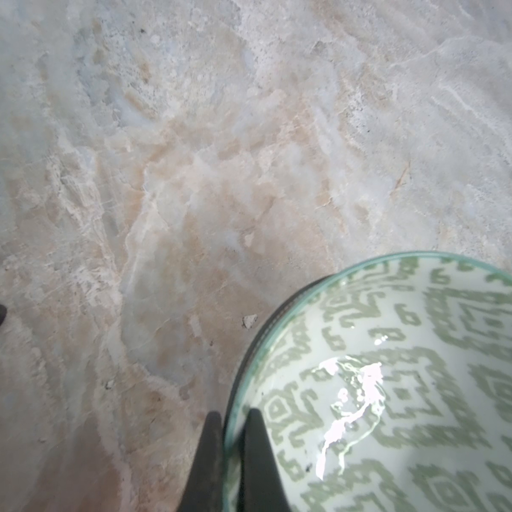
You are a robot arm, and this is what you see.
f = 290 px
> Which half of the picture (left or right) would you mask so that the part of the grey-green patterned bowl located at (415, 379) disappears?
right
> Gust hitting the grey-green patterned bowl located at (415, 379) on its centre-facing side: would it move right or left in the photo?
right
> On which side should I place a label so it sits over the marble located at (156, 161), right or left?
left
